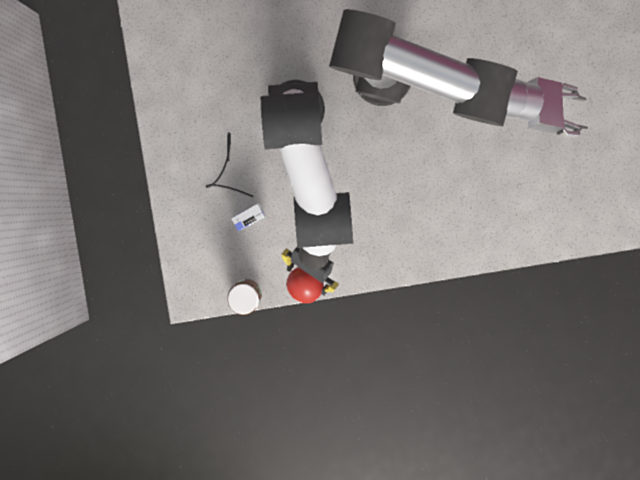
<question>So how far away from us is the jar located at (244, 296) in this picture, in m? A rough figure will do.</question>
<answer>3.2</answer>
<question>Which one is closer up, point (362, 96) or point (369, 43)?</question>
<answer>point (369, 43)</answer>
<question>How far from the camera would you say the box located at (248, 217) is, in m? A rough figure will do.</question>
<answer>3.3</answer>
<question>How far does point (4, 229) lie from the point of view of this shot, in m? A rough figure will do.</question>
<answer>3.4</answer>
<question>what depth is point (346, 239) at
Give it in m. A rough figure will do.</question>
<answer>2.8</answer>
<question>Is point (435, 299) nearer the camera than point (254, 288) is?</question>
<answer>Nope</answer>
